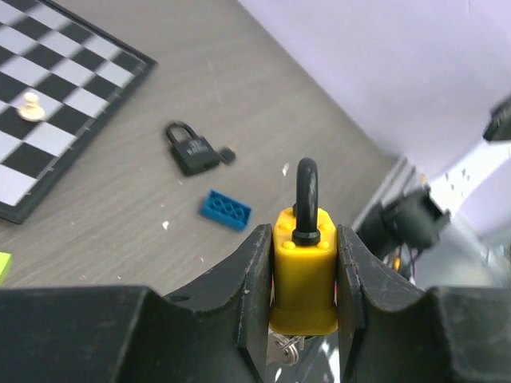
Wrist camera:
The length of the blue brick is what? No need to be exact.
=> 3 inches.
What is the distance between the camera and the blue brick? No need to be exact.
=> The blue brick sits about 18 inches away.
Check whether the width of the blue brick is under 2.8 inches. Return a boolean.
=> true
